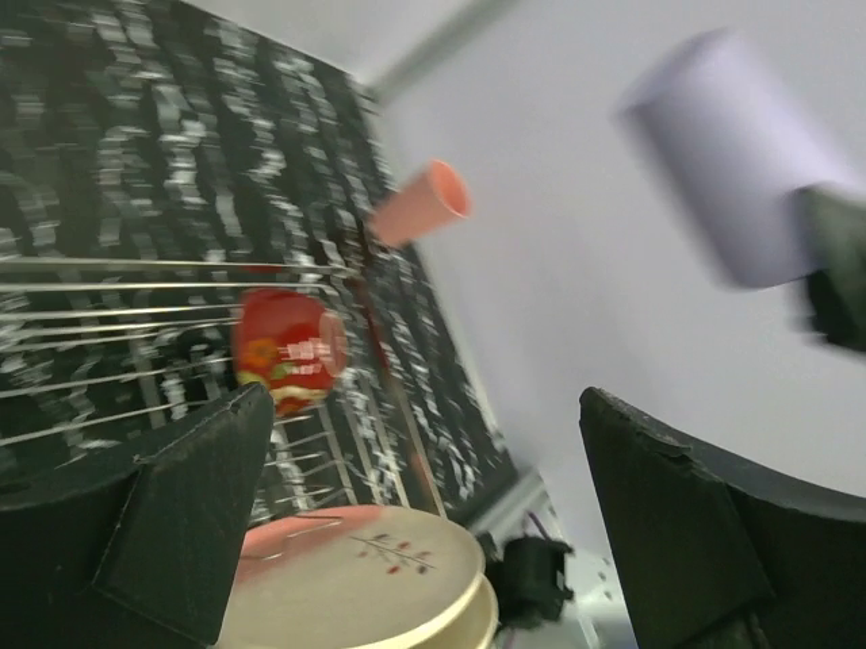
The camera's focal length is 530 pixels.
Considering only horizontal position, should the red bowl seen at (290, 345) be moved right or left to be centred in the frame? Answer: right
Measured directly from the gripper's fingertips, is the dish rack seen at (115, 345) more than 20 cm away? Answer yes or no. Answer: yes
